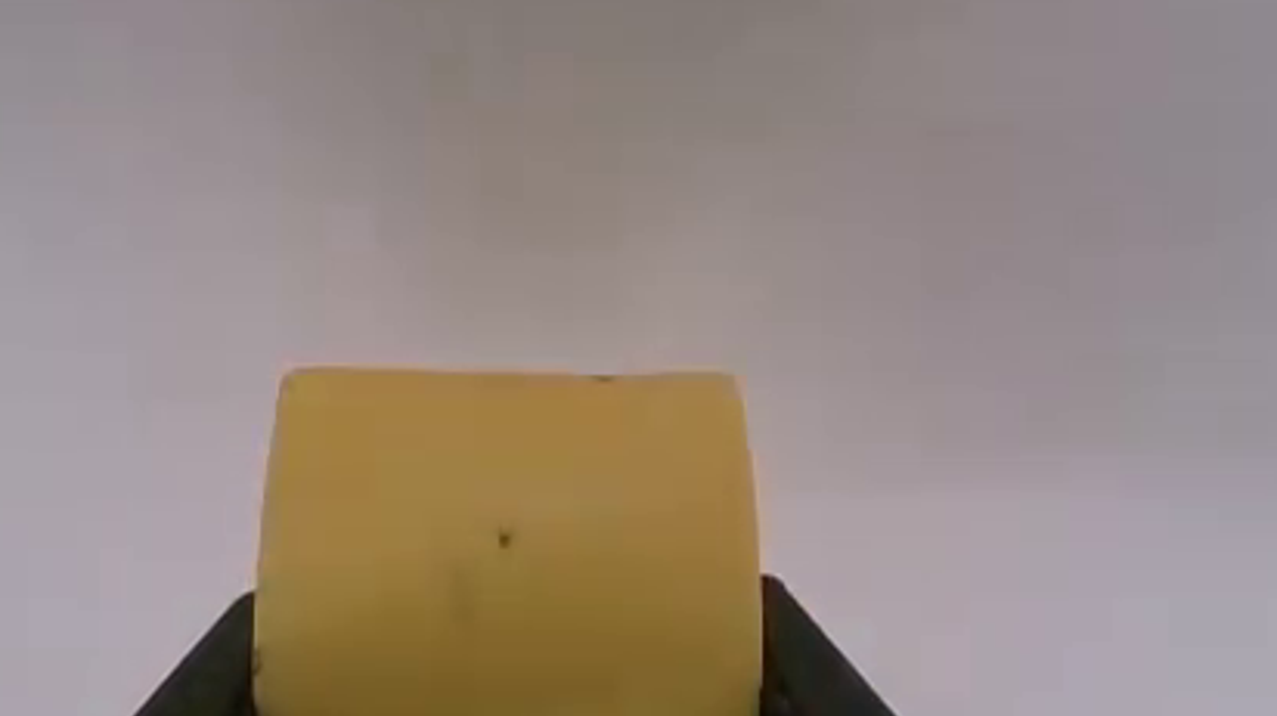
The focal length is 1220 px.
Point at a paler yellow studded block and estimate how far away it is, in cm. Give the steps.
Position in the image: (512, 618)
Opposite edges: (258, 657), (760, 657)
Apparent span = 760 - 258 = 502 px
Actual span ≈ 3.2 cm
Distance from the camera = focal length × actual span / apparent span = 1220 × 3.2 / 502 = 7.8 cm
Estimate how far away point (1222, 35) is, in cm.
12.2
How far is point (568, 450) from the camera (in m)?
0.086
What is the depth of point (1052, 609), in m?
0.157
